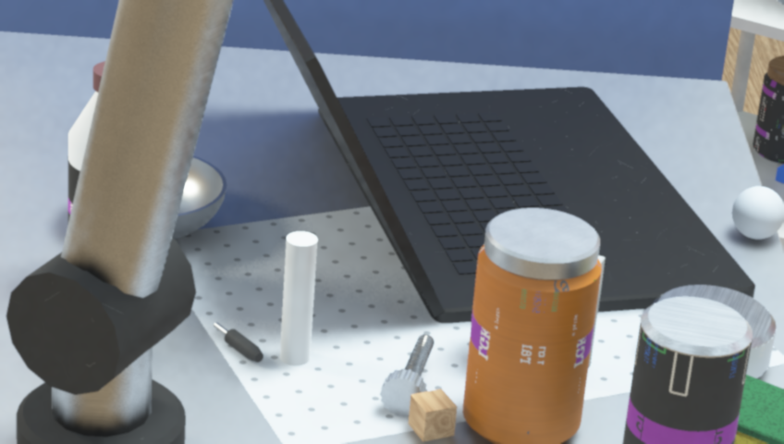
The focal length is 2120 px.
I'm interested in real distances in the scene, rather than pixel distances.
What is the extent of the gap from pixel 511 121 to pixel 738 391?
541 millimetres

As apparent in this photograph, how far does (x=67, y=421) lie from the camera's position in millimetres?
1251

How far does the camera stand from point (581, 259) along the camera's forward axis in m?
1.276

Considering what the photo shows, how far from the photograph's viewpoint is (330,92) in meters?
1.358

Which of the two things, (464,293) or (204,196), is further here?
(204,196)

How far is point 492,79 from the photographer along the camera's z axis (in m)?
1.852

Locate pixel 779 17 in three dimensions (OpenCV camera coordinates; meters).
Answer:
(0.440, -0.233, 2.411)

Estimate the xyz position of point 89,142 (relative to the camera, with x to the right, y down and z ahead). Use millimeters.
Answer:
(-167, -44, 1174)

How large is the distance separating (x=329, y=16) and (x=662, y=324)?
0.776m

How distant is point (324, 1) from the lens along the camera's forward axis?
1.937 meters

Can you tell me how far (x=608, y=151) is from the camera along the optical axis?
1708mm

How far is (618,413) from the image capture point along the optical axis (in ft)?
4.529

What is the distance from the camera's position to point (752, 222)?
1594mm

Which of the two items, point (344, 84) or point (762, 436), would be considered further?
point (344, 84)

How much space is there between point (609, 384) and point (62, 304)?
1.304ft

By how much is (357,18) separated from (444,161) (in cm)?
31.9

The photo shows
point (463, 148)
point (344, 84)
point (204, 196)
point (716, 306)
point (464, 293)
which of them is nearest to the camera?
point (716, 306)
